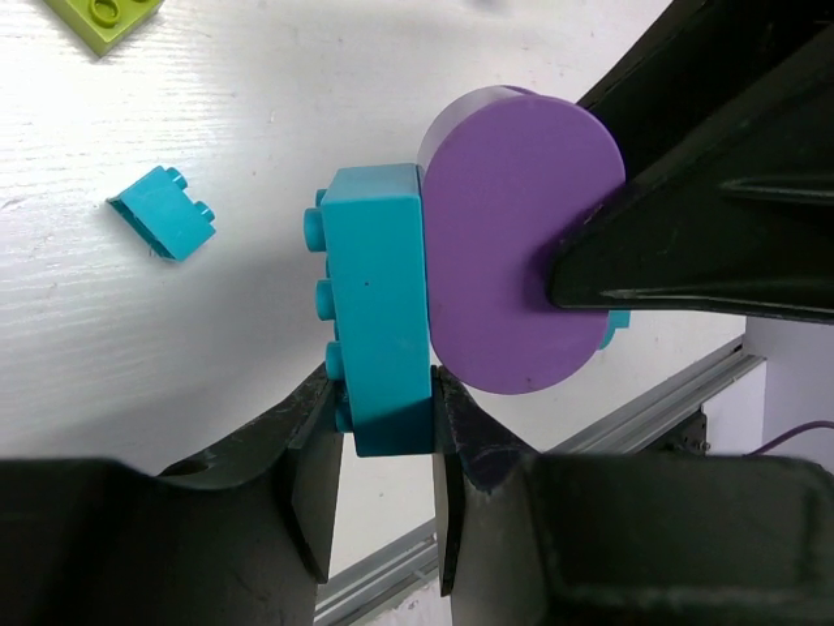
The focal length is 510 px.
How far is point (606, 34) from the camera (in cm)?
38.5
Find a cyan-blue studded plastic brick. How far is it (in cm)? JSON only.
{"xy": [366, 221], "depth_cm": 10.1}
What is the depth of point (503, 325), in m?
0.11
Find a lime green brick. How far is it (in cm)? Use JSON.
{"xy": [102, 22], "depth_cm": 17.9}
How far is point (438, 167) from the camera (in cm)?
9.7
